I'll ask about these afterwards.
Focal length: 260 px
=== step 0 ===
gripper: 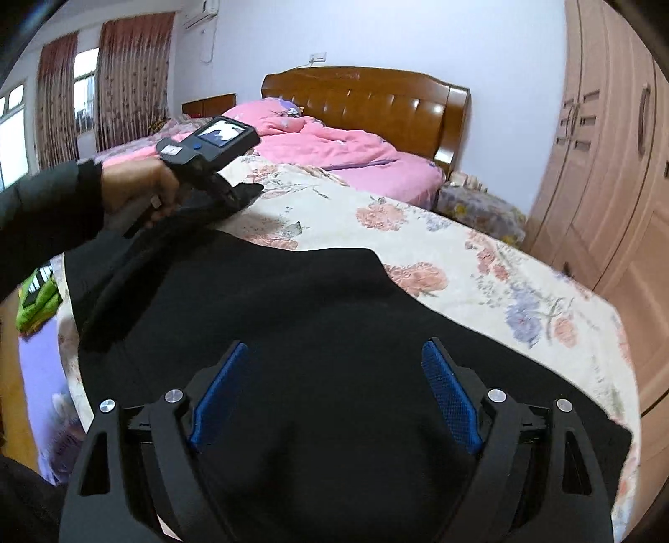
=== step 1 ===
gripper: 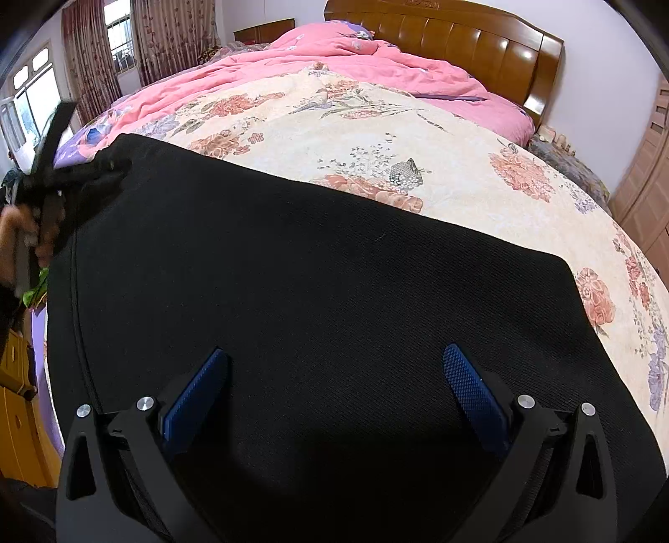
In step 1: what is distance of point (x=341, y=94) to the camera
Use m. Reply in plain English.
It's about 0.34 m away.
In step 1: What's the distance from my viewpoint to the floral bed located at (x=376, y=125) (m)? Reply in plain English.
Close to 0.26 m.
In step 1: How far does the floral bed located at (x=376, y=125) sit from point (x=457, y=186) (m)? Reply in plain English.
Best guess: 0.13 m.
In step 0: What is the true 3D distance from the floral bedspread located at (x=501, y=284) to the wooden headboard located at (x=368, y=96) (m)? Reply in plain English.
I'd say 1.74 m.
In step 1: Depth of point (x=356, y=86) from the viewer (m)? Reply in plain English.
Point (x=356, y=86) sits about 0.38 m away.
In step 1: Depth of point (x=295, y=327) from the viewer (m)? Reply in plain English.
Approximately 0.11 m.
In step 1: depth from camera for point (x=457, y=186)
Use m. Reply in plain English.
0.19 m.
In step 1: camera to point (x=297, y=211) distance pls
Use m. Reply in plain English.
Around 0.15 m.
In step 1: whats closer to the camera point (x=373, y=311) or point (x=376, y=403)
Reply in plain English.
Pretty sure it's point (x=376, y=403).
